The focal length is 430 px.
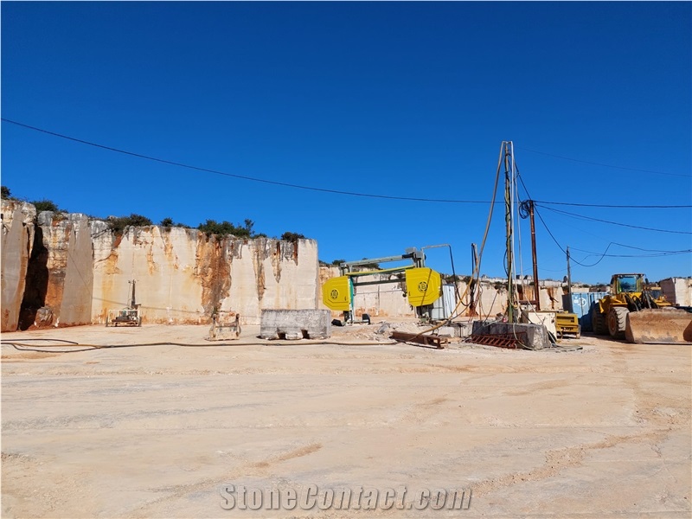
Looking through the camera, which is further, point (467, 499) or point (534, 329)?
point (534, 329)

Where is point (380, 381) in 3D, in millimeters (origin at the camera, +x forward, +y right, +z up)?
(7707, 607, -2174)

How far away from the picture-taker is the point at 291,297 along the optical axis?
25125mm

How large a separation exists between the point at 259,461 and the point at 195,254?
21.2m

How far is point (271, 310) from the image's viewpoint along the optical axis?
1488 centimetres

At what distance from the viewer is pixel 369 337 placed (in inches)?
590

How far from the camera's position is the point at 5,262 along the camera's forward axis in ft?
57.1

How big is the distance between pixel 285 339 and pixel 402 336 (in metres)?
3.84

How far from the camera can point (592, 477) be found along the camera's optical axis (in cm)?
362

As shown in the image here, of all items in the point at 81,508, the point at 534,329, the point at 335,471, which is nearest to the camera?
the point at 81,508

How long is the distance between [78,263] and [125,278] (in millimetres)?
2324

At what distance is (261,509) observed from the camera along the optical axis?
3.08 meters

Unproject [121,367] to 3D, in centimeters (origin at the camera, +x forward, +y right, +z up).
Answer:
(897, -464, -223)

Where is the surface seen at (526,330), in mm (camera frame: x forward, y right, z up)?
(12359, 5137, -2032)

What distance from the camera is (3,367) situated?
902cm

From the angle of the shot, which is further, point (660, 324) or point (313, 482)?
point (660, 324)

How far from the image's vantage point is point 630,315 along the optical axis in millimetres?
15312

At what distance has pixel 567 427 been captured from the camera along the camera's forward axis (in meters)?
5.02

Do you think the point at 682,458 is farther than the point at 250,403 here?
No

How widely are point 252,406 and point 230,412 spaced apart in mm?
382

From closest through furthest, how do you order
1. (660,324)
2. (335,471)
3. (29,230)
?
(335,471), (660,324), (29,230)

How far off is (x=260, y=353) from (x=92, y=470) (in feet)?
24.7

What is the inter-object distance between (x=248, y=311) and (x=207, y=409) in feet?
62.0
